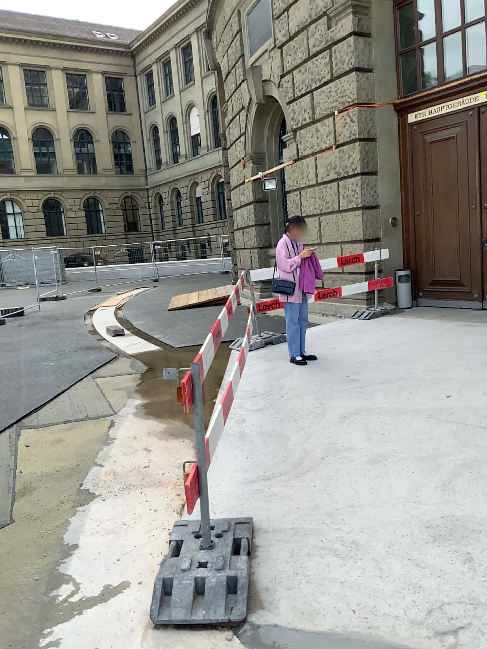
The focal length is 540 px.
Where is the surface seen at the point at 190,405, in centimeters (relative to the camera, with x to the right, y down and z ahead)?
(-25, 38, 245)

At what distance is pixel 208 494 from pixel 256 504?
11.1 inches

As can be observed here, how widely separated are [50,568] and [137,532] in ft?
1.57

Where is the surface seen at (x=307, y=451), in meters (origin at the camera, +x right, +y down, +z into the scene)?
(0.43, 0.89, 3.72)

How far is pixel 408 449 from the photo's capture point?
3.61 meters

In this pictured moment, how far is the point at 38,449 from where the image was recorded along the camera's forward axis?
4.64m

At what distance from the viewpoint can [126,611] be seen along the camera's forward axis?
2318 millimetres

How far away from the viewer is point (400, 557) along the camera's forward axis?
2.49 meters

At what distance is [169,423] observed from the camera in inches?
192

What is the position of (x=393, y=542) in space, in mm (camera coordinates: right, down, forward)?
(719, 1065, 2613)

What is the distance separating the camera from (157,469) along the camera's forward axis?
3.87m

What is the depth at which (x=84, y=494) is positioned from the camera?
11.5ft

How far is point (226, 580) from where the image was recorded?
90.0 inches

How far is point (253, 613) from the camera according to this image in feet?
7.28

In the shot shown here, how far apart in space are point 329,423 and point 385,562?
174 cm
